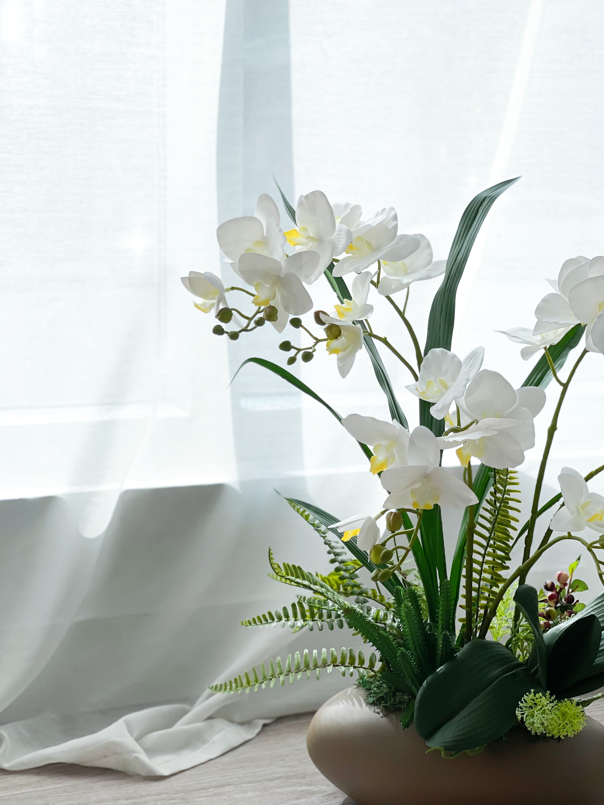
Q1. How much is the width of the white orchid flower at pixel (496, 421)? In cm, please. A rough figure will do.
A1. 8

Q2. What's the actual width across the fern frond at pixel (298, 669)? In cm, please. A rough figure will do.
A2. 3

